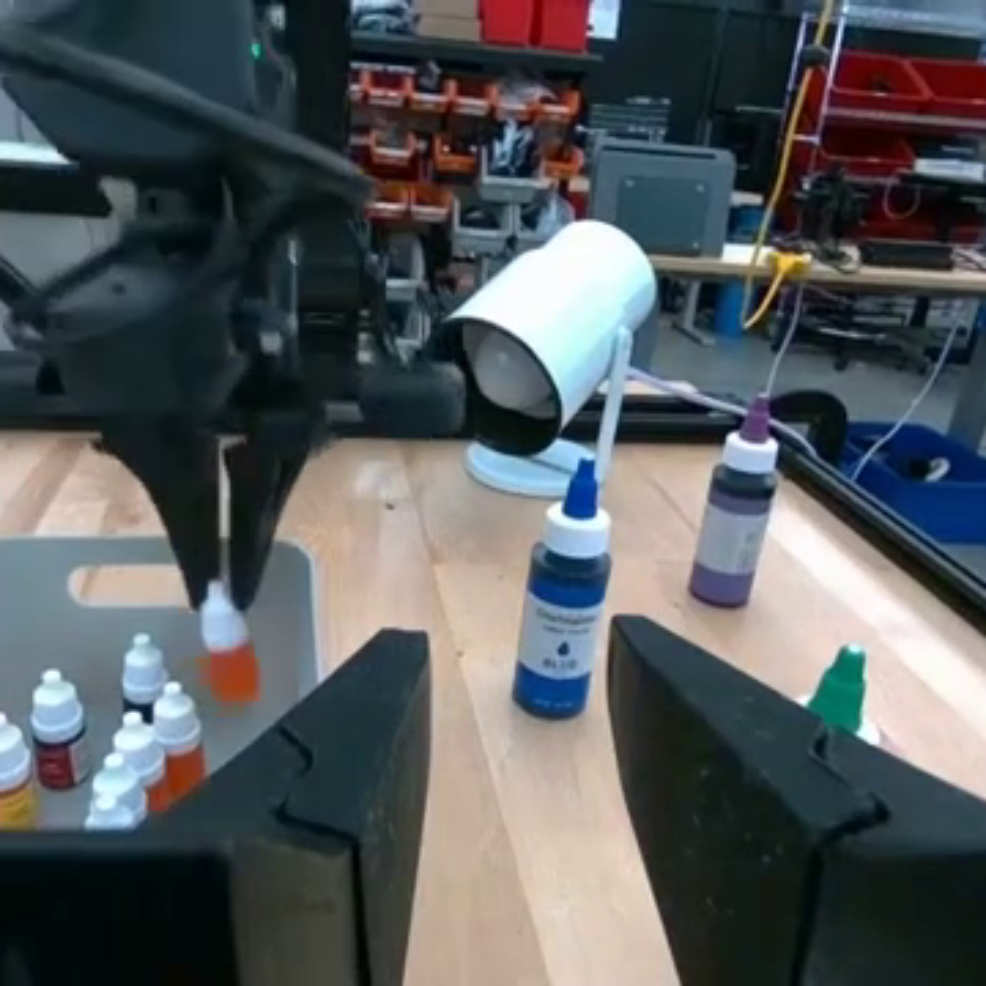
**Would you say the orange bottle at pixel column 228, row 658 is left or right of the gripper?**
It's left for the orange bottle at pixel column 228, row 658.

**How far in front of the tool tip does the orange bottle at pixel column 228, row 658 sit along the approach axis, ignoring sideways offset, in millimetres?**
The orange bottle at pixel column 228, row 658: 204 mm.

